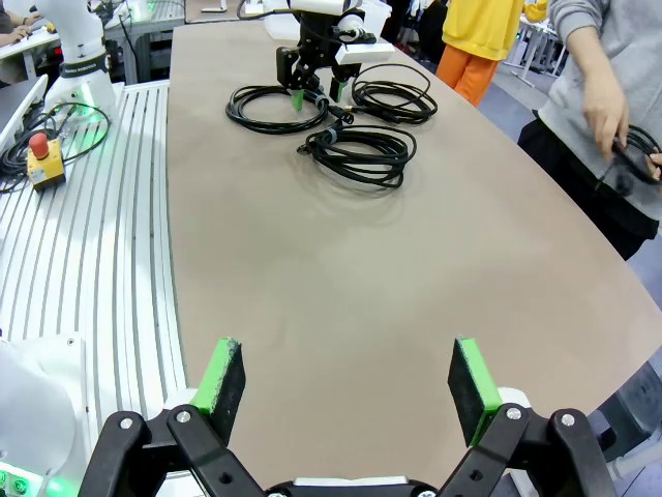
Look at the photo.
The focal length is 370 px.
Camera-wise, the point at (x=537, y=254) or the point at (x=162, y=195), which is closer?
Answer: the point at (x=537, y=254)
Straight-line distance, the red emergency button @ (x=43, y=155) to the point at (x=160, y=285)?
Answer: about 15.3 inches
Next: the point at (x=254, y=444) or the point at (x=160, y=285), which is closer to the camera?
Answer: the point at (x=254, y=444)
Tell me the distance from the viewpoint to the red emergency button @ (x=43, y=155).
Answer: about 21.2 inches
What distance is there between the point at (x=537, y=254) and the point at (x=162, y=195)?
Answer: about 23.3 inches
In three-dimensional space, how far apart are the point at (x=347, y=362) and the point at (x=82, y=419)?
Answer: about 12.6 inches
